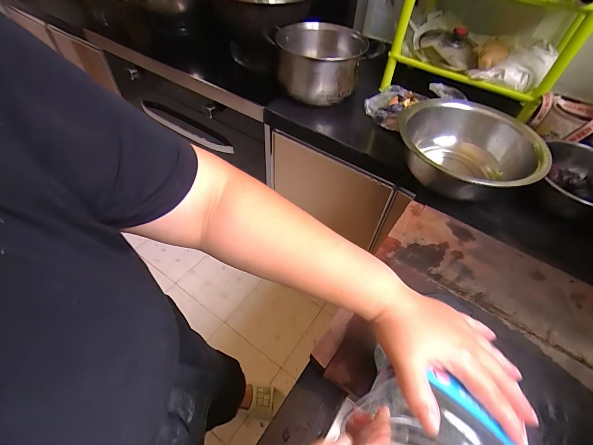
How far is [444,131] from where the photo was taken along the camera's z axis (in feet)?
2.43

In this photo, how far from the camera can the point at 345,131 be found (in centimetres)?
92.0

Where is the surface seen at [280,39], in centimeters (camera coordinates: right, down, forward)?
(-4.7, -54.2, 89.3)

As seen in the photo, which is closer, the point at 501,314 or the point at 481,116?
the point at 501,314

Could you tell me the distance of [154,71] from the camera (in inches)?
42.51

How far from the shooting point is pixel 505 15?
893 mm

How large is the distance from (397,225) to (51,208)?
0.52m

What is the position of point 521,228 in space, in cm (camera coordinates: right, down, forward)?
(49.0, 1.3, 65.6)

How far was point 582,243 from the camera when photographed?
0.63m

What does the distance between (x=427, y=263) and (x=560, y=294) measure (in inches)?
8.68

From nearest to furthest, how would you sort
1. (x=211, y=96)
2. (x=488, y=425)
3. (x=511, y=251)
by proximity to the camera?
(x=488, y=425)
(x=511, y=251)
(x=211, y=96)

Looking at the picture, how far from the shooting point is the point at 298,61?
30.35 inches

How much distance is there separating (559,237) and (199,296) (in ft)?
4.08

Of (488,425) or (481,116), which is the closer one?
(488,425)

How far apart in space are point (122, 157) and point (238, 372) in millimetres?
718

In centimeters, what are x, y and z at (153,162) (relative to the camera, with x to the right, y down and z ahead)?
(-11.8, -4.9, 24.8)

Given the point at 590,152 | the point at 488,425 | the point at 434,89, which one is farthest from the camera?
the point at 434,89

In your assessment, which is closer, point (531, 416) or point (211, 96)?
point (531, 416)

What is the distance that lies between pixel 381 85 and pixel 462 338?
2.959ft

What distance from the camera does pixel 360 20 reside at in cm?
119.1

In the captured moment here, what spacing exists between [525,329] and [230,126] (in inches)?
37.81

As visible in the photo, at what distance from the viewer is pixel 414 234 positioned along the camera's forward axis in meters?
0.56

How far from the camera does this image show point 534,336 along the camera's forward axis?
1.492 feet
